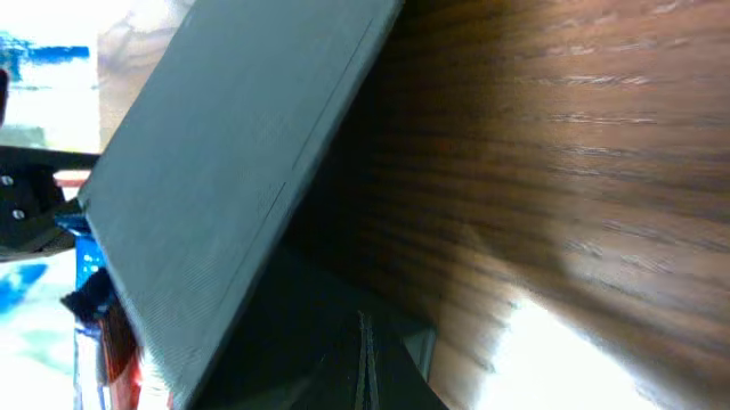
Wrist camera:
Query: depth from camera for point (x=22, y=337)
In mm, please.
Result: 826 mm
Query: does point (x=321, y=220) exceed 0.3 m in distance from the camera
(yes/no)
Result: no
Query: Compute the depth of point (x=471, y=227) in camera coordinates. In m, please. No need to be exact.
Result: 0.11 m
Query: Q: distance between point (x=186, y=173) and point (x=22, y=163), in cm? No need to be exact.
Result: 16 cm
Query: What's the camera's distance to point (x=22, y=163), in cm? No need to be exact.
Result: 21 cm
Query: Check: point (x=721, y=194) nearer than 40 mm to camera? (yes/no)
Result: no
